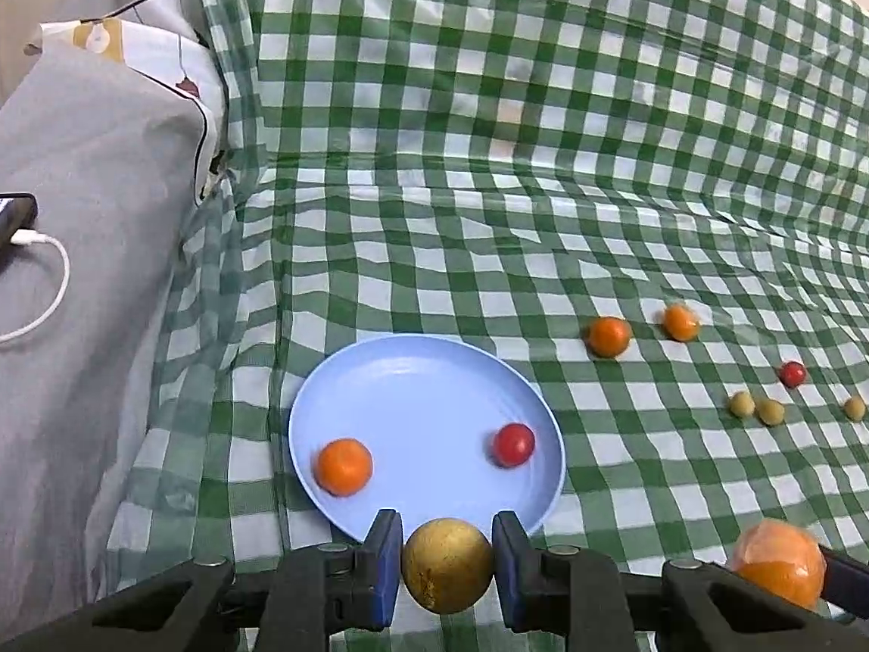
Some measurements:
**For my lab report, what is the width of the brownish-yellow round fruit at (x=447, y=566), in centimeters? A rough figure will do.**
2 cm

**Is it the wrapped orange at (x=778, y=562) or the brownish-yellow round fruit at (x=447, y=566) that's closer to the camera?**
The brownish-yellow round fruit

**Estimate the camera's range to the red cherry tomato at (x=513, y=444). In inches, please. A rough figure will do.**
16 in

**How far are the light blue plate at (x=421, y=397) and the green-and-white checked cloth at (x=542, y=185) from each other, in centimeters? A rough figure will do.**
39 cm

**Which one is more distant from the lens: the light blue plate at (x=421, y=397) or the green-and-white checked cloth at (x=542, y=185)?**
The green-and-white checked cloth

